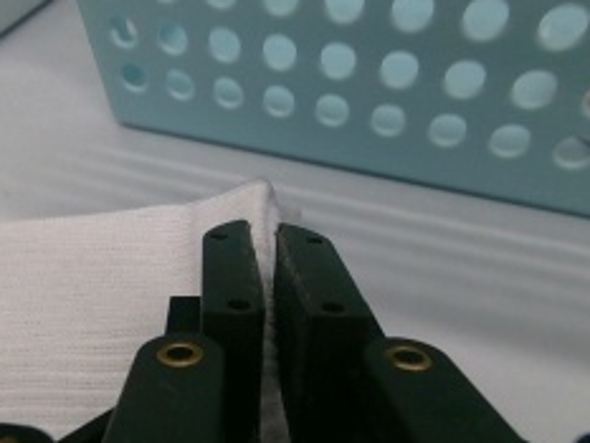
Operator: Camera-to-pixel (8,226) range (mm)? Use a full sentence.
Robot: From the lens, pixel (8,226) is about 134 mm away.
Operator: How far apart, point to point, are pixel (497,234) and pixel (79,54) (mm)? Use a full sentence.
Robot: As the crow flies, pixel (497,234) to pixel (79,54) is 163 mm.
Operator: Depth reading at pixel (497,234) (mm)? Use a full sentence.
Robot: The estimated depth of pixel (497,234) from the camera is 156 mm.
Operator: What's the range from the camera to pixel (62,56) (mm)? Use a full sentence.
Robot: In this image, the depth of pixel (62,56) is roughly 207 mm.
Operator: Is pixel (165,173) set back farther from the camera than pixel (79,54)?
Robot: no
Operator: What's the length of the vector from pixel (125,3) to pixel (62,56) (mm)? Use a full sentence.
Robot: The actual distance between pixel (125,3) and pixel (62,56) is close to 79 mm.
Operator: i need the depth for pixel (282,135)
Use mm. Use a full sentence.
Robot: From where the picture was taken, pixel (282,135) is about 163 mm away.
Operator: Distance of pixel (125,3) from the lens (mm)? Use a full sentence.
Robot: The camera sees pixel (125,3) at a depth of 142 mm.
